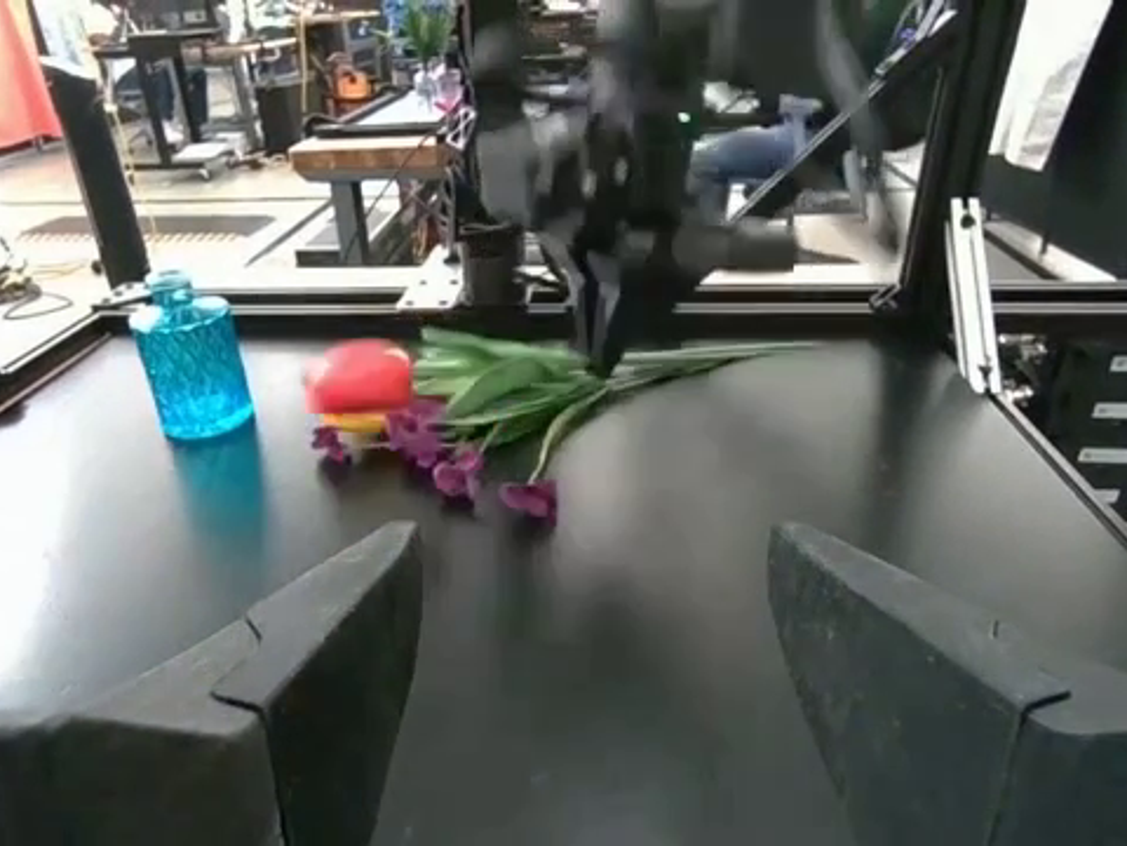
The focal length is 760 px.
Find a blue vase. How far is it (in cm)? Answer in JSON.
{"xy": [184, 325], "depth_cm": 49.9}
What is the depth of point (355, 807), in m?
0.077
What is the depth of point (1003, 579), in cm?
37.4
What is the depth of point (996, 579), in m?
0.374
